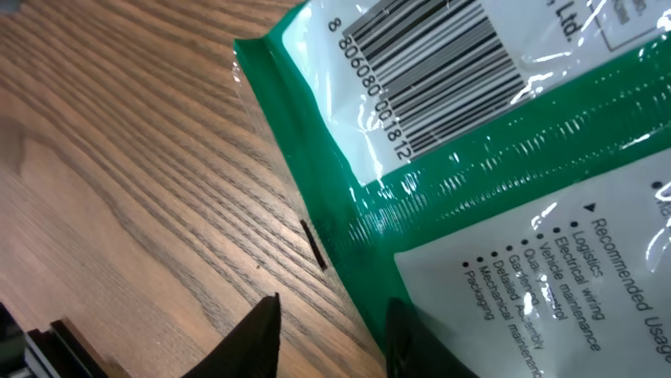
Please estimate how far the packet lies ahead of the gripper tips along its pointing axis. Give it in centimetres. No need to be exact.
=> 2 centimetres
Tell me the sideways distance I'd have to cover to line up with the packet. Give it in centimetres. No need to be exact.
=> right: 4 centimetres
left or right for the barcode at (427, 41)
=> right
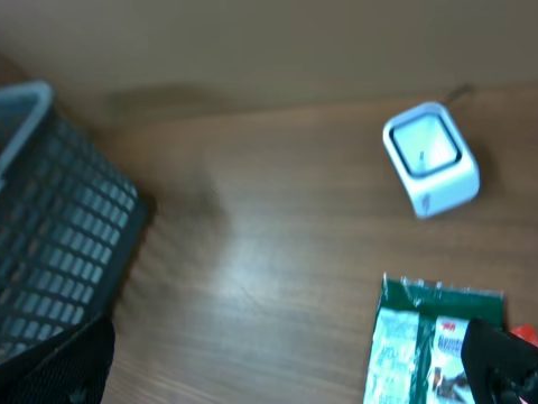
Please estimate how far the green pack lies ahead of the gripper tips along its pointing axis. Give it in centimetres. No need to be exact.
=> 27 centimetres
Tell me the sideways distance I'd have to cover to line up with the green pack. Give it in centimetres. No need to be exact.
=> right: 16 centimetres
